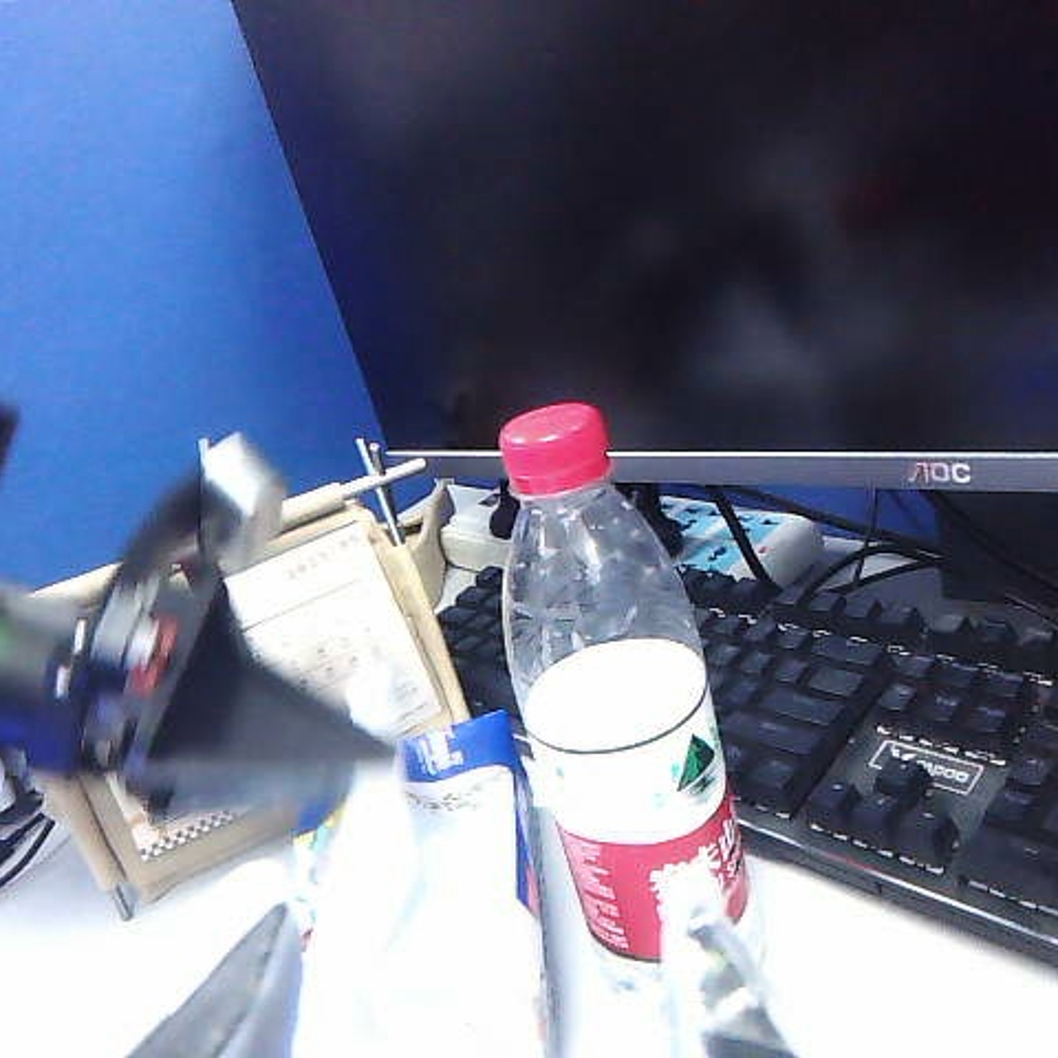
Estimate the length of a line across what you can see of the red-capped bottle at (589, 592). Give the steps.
Real span ≈ 16.5 cm
Edges: (546, 409), (660, 892)
Span in pixels = √((660 - 546)² + (892 - 409)²) = 496 px
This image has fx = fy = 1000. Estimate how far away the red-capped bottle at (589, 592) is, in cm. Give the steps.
Depth = focal length × real span / span in pixels = 1000 × 16.5 / 496 = 33.3 cm
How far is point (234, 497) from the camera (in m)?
0.368
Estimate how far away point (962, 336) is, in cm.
36.6
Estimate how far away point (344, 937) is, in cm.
35.0
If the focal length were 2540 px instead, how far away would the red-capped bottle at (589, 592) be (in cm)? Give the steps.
Depth = focal length × real span / span in pixels = 2540 × 16.5 / 496 = 84.5 cm
